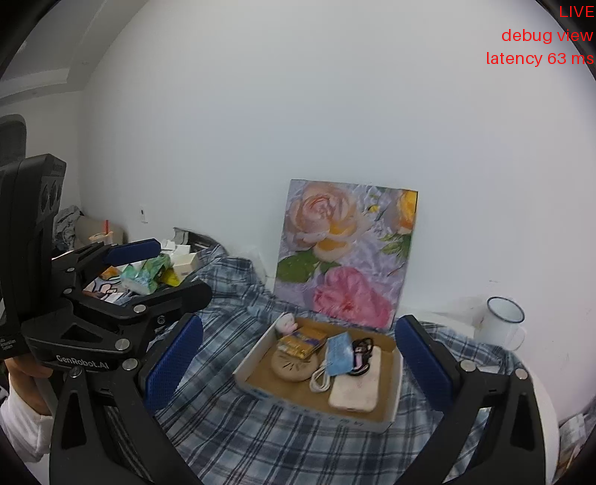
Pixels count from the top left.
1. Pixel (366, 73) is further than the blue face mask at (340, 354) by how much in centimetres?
I'd say 7.3cm.
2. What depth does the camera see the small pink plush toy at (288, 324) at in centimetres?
Its depth is about 41.3cm.
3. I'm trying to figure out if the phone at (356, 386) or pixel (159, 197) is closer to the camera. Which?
That would be the phone at (356, 386).
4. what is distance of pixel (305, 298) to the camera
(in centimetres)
53.2cm, roughly.
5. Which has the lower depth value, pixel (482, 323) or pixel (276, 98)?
pixel (482, 323)
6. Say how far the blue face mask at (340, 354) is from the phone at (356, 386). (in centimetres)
Roughly 6.0cm.
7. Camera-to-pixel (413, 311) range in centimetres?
About 51.9cm from the camera.
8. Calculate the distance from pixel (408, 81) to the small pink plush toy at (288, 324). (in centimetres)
Straight line: 58.8cm.
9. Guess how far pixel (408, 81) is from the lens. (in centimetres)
The depth is 37.1cm.
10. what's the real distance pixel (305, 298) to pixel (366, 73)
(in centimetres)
~56.4cm
